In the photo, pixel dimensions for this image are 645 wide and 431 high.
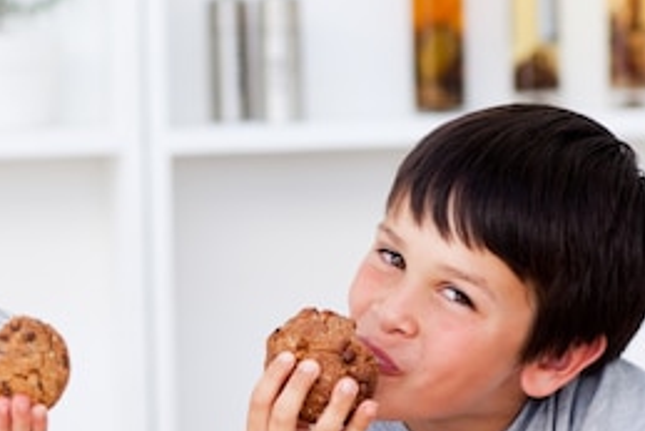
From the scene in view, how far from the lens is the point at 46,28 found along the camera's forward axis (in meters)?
2.91

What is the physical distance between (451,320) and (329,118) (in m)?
1.42

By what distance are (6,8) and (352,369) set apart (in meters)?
1.54

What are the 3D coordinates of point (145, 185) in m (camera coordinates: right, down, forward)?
(-0.22, -0.04, 2.74)

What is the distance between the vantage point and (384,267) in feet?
5.22

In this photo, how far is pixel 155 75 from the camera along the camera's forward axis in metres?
2.72

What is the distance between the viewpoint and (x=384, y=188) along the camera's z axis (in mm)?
3005

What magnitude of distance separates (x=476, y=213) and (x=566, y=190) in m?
0.07

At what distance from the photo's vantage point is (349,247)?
9.87 ft

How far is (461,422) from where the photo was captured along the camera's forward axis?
1.68 metres

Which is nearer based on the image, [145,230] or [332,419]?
[332,419]

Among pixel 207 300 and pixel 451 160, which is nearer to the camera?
pixel 451 160

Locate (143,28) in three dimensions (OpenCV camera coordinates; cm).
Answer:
(-22, -23, 274)

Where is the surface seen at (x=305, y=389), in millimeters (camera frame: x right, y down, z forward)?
(-11, 108, 1383)

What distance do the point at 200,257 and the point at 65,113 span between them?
263 mm

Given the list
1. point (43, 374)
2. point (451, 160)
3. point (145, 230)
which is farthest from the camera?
point (145, 230)

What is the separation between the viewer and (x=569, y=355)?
5.31 ft

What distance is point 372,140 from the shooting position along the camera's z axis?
2750 millimetres

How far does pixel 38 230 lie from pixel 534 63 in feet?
2.24

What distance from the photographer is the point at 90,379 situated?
295cm

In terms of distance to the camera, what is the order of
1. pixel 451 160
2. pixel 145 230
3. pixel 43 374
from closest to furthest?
1. pixel 43 374
2. pixel 451 160
3. pixel 145 230

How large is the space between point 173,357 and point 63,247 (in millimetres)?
301

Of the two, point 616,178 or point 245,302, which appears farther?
point 245,302
